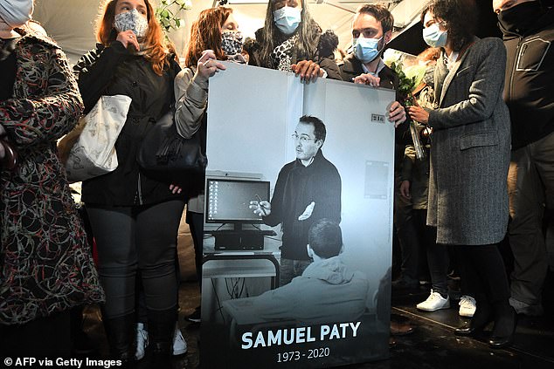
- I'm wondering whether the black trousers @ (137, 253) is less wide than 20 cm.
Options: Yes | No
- No
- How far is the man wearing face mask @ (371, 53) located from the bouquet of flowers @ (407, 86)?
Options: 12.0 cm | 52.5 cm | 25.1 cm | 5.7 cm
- 25.1 cm
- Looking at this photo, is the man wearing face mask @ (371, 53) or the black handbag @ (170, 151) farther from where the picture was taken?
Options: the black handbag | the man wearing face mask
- the man wearing face mask
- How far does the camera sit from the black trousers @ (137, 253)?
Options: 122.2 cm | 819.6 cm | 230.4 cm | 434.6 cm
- 230.4 cm
